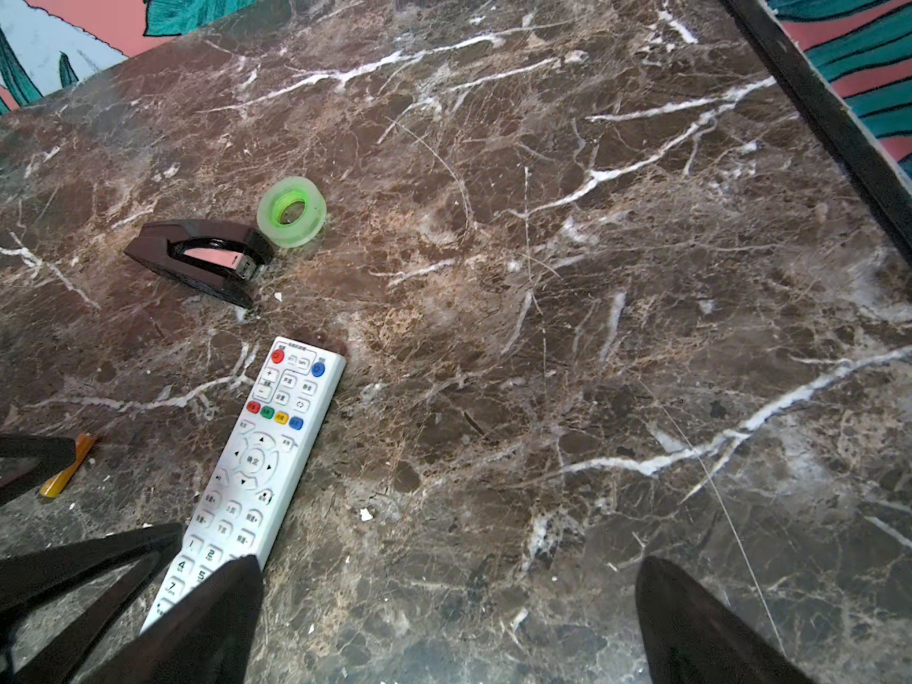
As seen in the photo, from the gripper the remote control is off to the left.
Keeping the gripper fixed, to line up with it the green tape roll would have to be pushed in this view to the right.
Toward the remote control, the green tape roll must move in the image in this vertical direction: down.
